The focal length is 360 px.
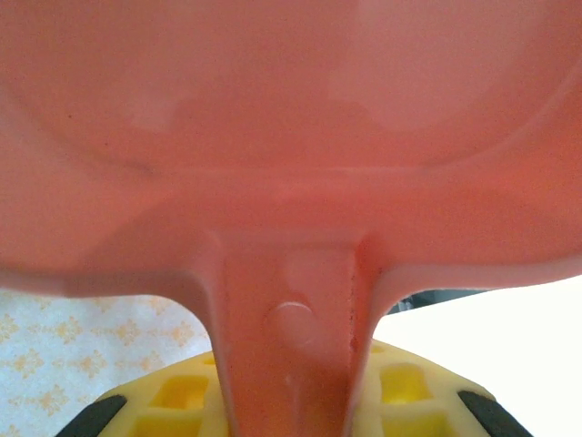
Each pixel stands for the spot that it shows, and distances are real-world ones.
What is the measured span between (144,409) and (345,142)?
0.208 feet

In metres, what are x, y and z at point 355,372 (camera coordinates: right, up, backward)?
(0.012, -0.027, -0.064)

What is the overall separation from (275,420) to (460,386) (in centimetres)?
3.4

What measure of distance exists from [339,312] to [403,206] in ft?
0.076

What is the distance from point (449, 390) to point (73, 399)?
0.913 metres

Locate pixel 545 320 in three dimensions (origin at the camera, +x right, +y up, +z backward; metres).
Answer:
(0.757, -0.297, -1.037)

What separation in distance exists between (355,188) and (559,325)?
1.264 m

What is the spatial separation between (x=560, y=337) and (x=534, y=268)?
1.250m

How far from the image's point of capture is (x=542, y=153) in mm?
70

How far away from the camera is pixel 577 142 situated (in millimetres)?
67

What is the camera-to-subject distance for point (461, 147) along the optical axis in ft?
0.245

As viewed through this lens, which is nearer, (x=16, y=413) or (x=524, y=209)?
(x=524, y=209)

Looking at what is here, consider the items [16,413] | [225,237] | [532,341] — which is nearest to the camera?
[225,237]

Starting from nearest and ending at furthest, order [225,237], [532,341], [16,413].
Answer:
1. [225,237]
2. [16,413]
3. [532,341]

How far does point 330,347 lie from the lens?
0.208 ft

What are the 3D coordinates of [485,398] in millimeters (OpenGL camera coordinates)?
(34, -31, -61)

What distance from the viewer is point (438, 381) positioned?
66mm

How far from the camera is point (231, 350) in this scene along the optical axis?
6.2 cm

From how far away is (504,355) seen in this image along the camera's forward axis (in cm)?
104.2

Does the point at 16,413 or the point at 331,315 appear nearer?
the point at 331,315

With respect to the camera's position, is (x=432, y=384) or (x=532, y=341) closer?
(x=432, y=384)

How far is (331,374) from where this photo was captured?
0.212 ft

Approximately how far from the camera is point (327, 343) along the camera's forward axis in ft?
0.208
